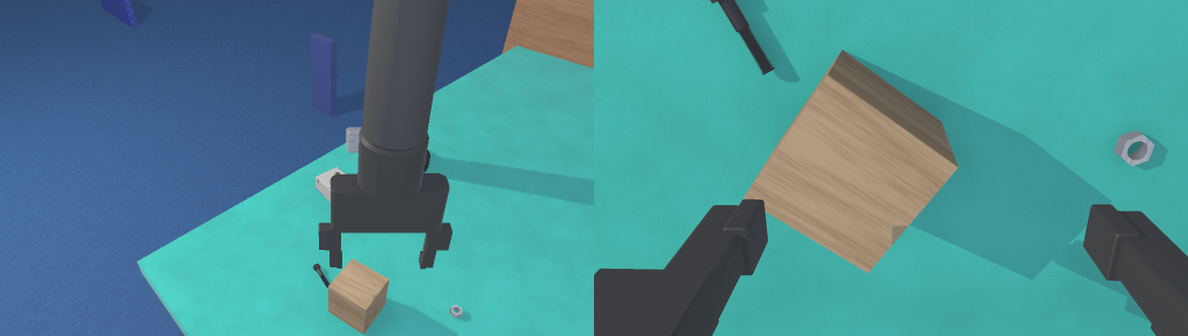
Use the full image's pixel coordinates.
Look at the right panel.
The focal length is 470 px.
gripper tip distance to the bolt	10.9 centimetres
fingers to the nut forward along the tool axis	8.2 centimetres
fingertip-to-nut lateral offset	10.1 centimetres right
